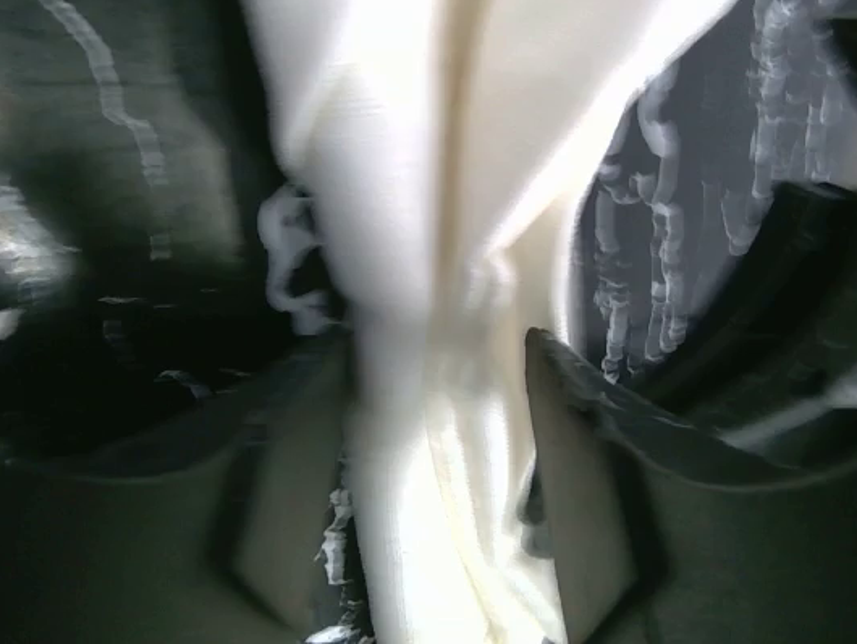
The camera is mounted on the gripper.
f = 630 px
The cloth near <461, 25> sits 7.2 cm from the gripper's fingertips.
